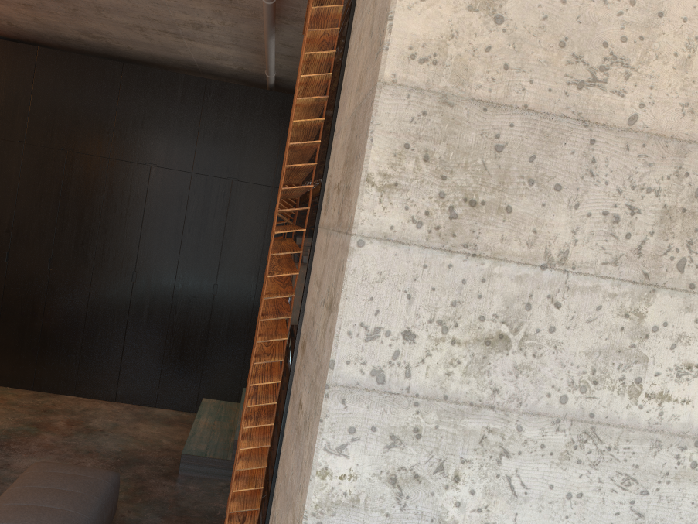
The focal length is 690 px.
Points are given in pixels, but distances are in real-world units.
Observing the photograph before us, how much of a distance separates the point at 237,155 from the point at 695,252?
18.1 ft

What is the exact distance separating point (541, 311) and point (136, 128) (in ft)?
18.7

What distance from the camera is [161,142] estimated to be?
610cm

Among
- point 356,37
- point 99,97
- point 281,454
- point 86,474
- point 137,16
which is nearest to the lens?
point 356,37

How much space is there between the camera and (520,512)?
947 mm

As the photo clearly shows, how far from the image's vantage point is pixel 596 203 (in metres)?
0.93

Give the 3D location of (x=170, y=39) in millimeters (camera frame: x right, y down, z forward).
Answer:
(-1425, -1775, 5463)

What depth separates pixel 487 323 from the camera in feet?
3.03

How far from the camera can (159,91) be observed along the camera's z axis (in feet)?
19.9

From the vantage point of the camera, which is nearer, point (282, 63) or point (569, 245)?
point (569, 245)

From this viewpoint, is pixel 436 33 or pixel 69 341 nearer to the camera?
pixel 436 33

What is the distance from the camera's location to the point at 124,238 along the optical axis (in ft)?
20.1

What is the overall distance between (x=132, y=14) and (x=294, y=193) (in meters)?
3.58

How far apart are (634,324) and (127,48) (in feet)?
19.7

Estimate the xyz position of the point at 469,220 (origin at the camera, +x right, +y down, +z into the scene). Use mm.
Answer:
(160, -55, 912)

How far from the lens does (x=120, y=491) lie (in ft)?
14.4

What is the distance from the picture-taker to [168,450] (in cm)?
523

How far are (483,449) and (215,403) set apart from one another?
18.1ft

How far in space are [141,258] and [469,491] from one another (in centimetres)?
560

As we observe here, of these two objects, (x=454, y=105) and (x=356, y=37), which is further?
(x=356, y=37)

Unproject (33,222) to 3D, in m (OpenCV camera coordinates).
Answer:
(-2.79, -0.35, 6.02)

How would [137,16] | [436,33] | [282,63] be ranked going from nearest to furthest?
[436,33]
[137,16]
[282,63]

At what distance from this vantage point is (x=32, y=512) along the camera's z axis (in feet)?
10.2
